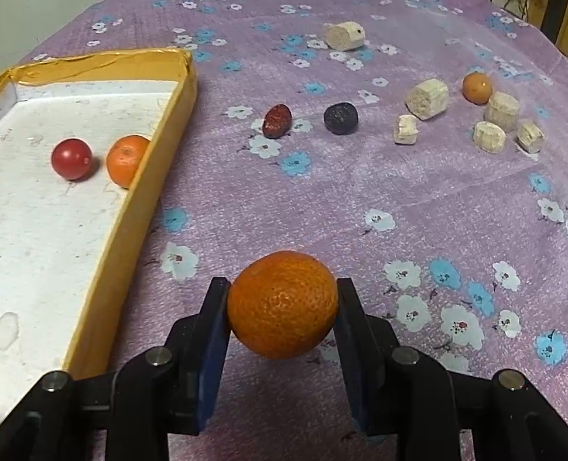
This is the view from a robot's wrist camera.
Out of the dark plum located at x=341, y=117 and point x=296, y=367, which is closer in?
Answer: Point x=296, y=367 is closer to the camera.
Out of the red date located at x=277, y=119 and the yellow-rimmed tray located at x=122, y=231, which is closer in?
Answer: The yellow-rimmed tray is closer to the camera.
Out of the small orange located at x=127, y=160 and the orange mandarin located at x=282, y=303, which is closer in?
Answer: The orange mandarin is closer to the camera.
Out of the red fruit located at x=71, y=159 and point x=24, y=317, which is closer in?
Answer: Point x=24, y=317 is closer to the camera.
Out of point x=47, y=7 and point x=115, y=232, which is closer in?
Answer: Point x=115, y=232 is closer to the camera.
Out of point x=348, y=262 and point x=305, y=277, which is closer in?
Answer: Point x=305, y=277 is closer to the camera.
